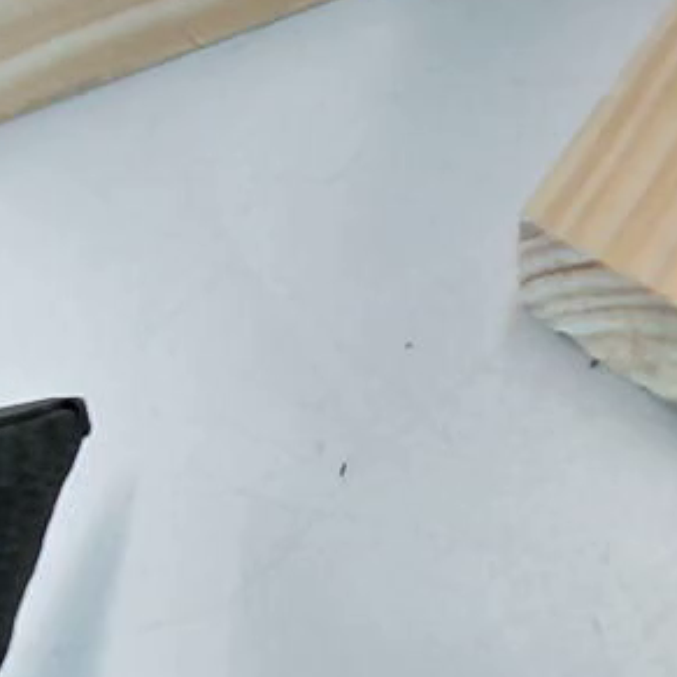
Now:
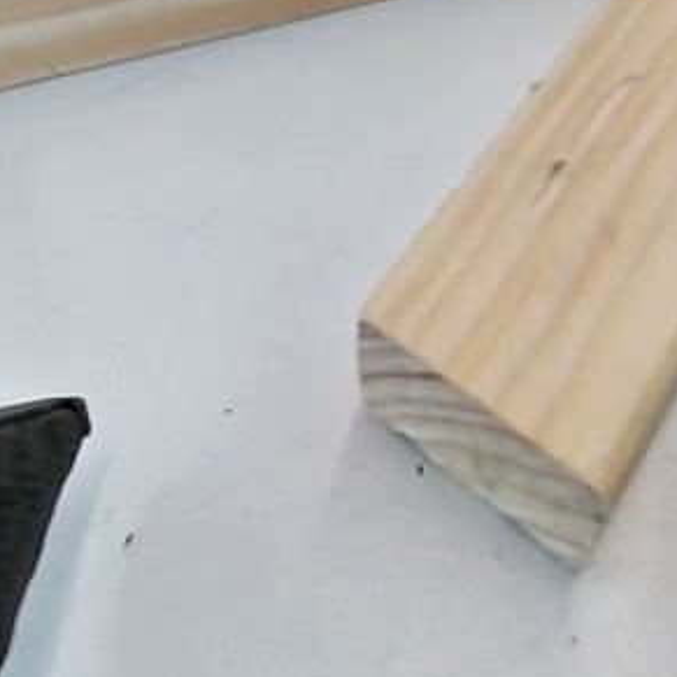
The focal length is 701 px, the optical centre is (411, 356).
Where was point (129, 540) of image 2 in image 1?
[320, 475]
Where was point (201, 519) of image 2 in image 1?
[381, 451]
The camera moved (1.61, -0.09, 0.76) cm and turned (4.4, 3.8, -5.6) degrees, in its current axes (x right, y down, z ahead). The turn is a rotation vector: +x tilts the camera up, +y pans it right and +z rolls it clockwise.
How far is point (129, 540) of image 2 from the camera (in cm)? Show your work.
Match in image 1: (320, 475)
Lens distortion: small
With the camera's turn undone = (320, 475) rotated by (-4.4, -3.8, 5.6) degrees = (256, 521)
Disparity in x = 256 - 129 = 127 px
Pixels from centre = 256 - 411 = -155 px
Depth = (focal length × move right - pixels from centre × move ahead) / disparity = (701 × 1.61 - (-155) × 0.76) / 127 = (1128.61 - (-117.8)) / 127 = 1246.41 / 127 = 9.8 cm
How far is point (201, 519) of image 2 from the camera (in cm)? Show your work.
Match in image 1: (381, 451)
Lens distortion: small
With the camera's turn undone = (381, 451) rotated by (-4.4, -3.8, 5.6) degrees = (322, 501)
Disparity in x = 322 - 201 = 121 px
Pixels from centre = 322 - 411 = -89 px
Depth = (focal length × move right - pixels from centre × move ahead) / disparity = (701 × 1.61 - (-89) × 0.76) / 121 = (1128.61 - (-67.64)) / 121 = 1196.25 / 121 = 9.9 cm
